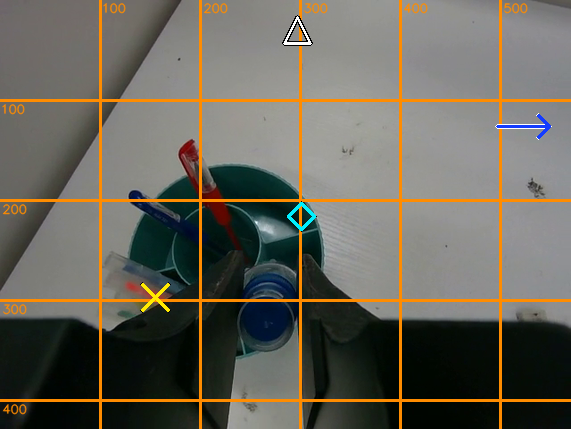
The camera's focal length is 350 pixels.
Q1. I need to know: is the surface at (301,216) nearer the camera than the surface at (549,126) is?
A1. yes

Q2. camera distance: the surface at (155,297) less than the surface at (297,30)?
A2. yes

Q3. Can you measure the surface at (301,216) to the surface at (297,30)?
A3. I get 0.278m.

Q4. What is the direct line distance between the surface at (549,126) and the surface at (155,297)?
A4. About 0.435m.

